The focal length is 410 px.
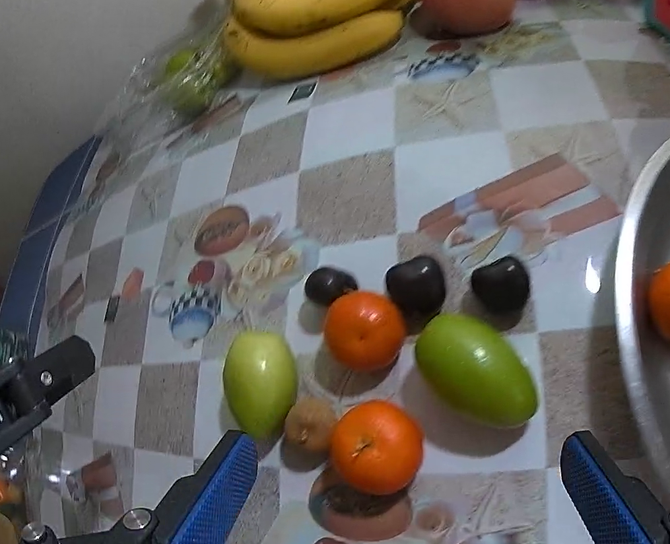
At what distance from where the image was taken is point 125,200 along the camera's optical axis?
37.0cm

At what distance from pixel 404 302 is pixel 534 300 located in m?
0.060

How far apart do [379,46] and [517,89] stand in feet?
0.390

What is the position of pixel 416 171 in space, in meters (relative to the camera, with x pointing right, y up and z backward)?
(0.045, 0.058, -0.223)

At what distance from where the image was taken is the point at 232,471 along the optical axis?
93mm

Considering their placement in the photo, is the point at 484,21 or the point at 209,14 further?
the point at 209,14

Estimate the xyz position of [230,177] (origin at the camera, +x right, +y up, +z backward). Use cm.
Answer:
(-8.2, 7.3, -30.0)

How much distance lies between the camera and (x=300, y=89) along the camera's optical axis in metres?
0.311

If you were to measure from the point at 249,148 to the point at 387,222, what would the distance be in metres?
0.145

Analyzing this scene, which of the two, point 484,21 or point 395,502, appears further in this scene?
point 484,21

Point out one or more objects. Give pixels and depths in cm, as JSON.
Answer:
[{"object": "small brown fruit", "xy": [309, 423], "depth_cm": 16.9}]

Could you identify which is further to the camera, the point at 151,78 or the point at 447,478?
the point at 151,78

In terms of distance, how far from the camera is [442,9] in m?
0.241

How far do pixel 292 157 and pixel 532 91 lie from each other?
16.3 centimetres

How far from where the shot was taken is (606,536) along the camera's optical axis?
60 mm

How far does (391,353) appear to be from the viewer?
172 mm

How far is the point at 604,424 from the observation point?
0.131m

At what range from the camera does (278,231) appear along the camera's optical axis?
0.831 feet
